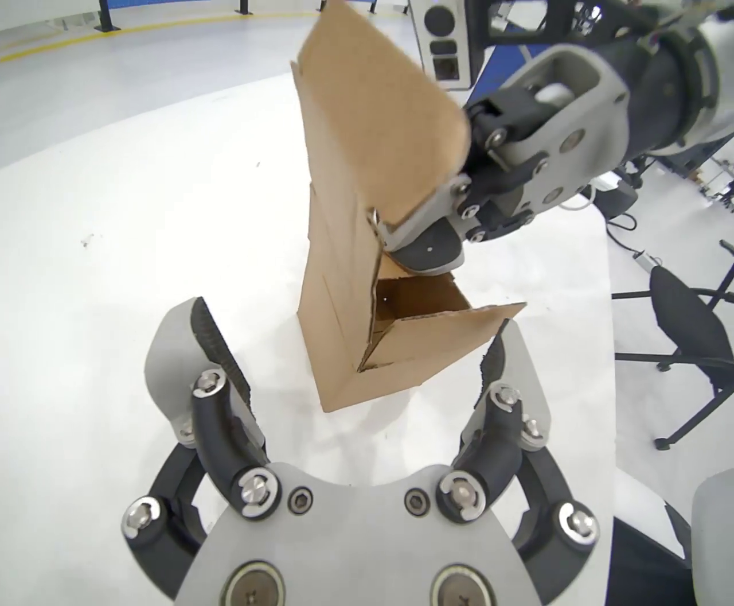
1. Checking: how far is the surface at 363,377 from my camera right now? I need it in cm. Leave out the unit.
12.8
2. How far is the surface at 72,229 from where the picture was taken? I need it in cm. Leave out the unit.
19.9
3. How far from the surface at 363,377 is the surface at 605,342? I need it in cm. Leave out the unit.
33.4
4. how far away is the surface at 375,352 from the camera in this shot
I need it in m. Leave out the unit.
0.105
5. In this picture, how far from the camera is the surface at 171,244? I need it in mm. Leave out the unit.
217
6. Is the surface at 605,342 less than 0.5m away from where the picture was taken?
yes
